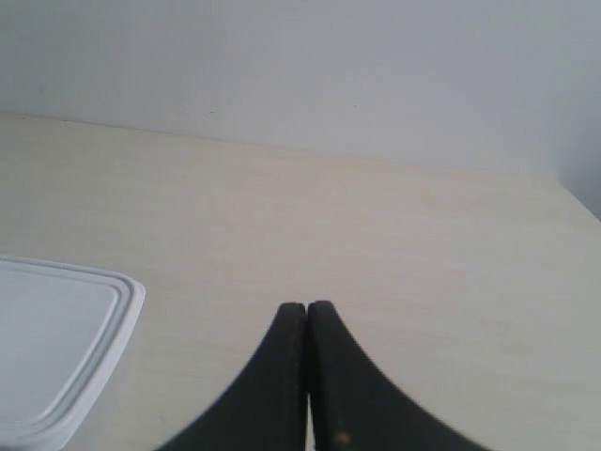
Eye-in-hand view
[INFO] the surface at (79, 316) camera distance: 30 centimetres
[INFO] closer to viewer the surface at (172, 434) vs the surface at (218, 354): The surface at (172, 434)
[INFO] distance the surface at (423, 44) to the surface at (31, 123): 56 centimetres
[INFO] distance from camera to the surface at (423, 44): 61 centimetres
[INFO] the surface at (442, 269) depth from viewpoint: 48 centimetres
